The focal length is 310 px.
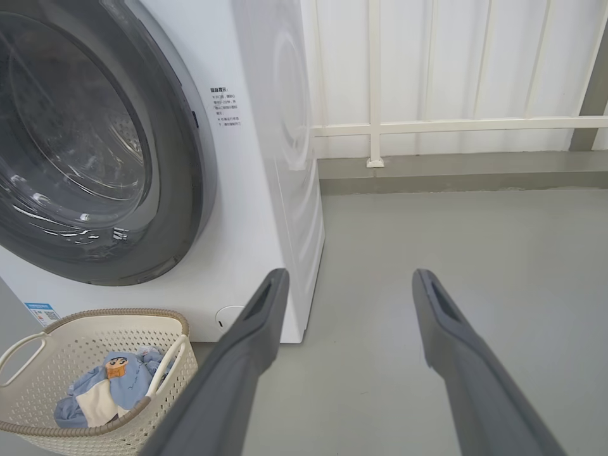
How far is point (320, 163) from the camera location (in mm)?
1297

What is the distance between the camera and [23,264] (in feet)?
2.009

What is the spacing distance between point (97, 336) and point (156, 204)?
0.352 meters

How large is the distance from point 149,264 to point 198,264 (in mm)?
71

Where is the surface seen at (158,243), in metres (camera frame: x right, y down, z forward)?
(-0.209, 0.023, 0.483)

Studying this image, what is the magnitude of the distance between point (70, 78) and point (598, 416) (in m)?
0.912

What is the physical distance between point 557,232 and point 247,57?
0.945m

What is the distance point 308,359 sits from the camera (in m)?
0.609

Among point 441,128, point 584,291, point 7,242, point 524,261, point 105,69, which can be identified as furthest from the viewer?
point 441,128

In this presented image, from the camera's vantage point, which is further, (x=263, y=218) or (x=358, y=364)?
(x=358, y=364)

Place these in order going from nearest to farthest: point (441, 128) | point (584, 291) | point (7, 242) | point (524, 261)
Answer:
point (7, 242) < point (584, 291) < point (524, 261) < point (441, 128)

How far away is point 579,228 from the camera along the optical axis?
32.98 inches

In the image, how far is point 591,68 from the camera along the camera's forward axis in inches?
36.19

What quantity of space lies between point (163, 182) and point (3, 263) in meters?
0.436

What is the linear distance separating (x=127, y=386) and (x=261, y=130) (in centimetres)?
44.6

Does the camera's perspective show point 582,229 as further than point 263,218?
Yes

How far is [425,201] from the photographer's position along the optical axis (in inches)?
43.72

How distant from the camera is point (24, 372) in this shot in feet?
1.792

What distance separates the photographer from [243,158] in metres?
0.424

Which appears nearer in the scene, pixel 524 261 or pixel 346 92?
pixel 524 261

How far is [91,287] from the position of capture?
0.612 m

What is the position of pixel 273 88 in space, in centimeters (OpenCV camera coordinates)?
(-4.3, -20.1, 46.4)

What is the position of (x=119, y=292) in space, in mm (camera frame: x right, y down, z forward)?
(-334, 119, 609)
